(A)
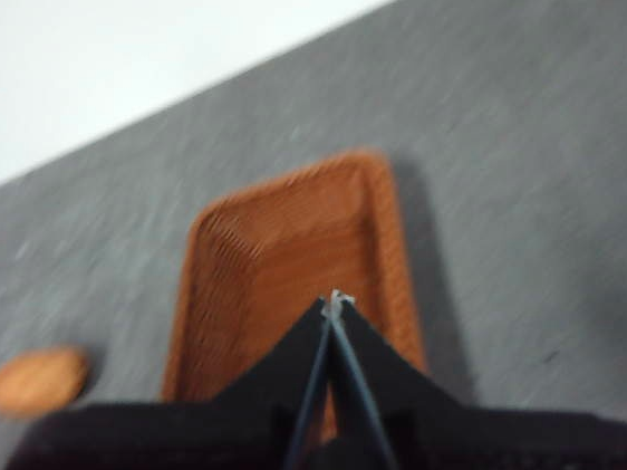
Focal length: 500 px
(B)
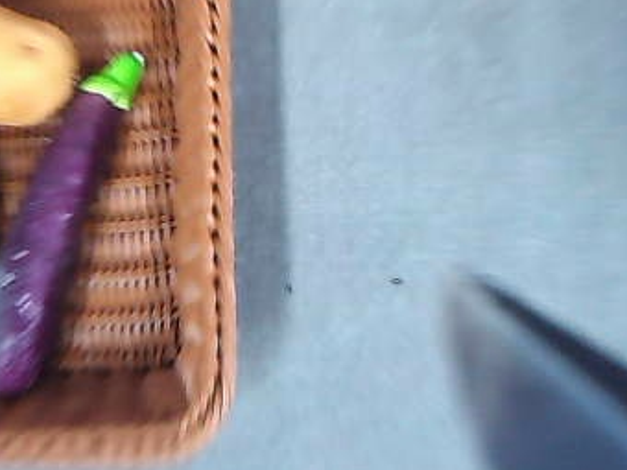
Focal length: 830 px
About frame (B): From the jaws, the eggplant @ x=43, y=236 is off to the left as seen in the photo.
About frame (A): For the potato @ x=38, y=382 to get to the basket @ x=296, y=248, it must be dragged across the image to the right.
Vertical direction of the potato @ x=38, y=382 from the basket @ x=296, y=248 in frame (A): down
